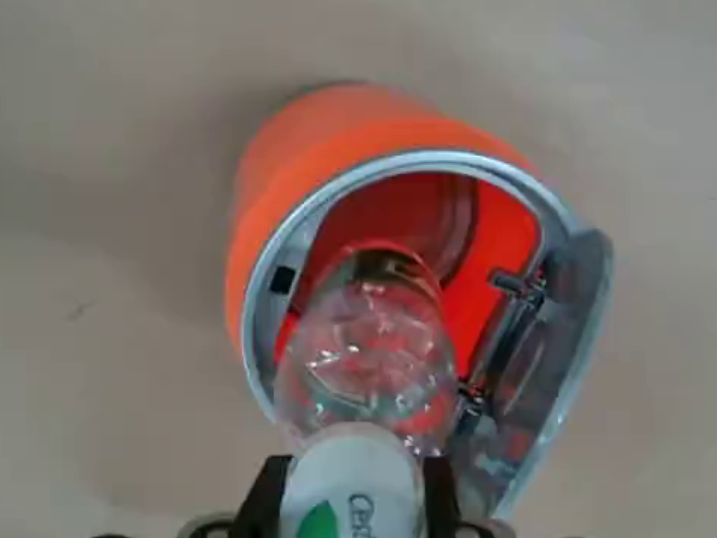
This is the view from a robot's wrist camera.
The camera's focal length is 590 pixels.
Input: What's the depth to the spot at (x=64, y=417)? Give it in centimetres.
Output: 47.4
Input: What's the depth to the spot at (x=129, y=52)? Give it in centimetres.
Output: 39.2
Input: What's the depth to the spot at (x=180, y=334)? Give it in centimetres.
Output: 46.5
Input: What's the depth to the spot at (x=673, y=519)? Give it in centimetres.
Output: 62.9
